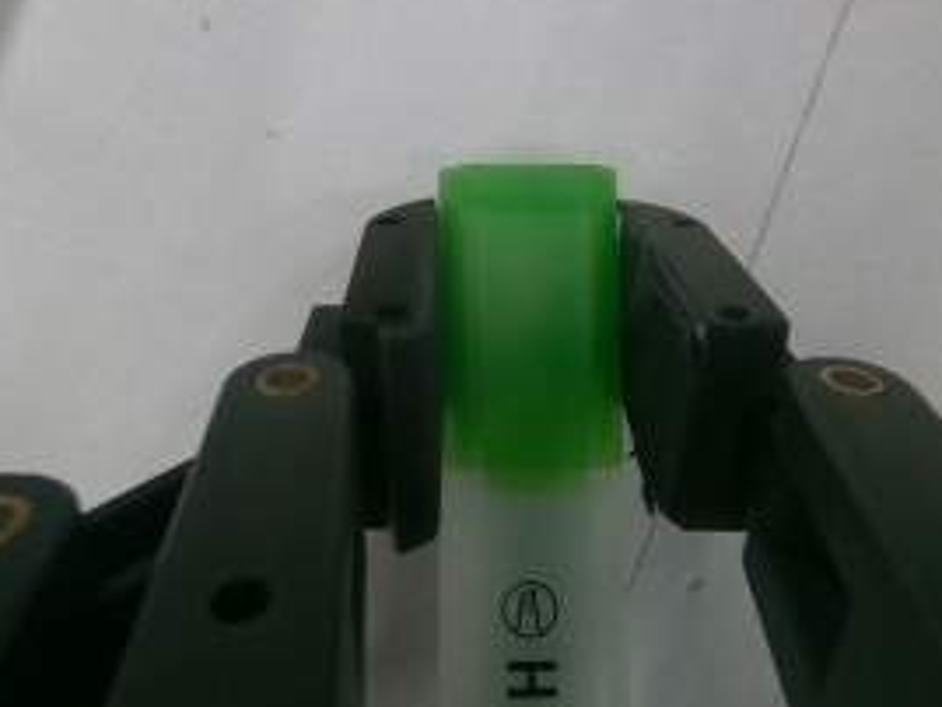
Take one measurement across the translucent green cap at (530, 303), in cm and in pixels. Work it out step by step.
Actual span ≈ 3.8 cm
Opposite edges: (527, 164), (534, 486)
Span in pixels = √((534 - 527)² + (486 - 164)²) = 322 px
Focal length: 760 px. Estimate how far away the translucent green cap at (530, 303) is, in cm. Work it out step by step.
Depth = focal length × actual span / span in pixels = 760 × 3.8 / 322 = 9.0 cm
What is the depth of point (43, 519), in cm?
6.1
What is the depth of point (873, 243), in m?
0.109
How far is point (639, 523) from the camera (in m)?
0.108
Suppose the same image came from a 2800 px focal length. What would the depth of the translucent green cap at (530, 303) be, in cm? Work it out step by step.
Depth = focal length × actual span / span in pixels = 2800 × 3.8 / 322 = 33.0 cm
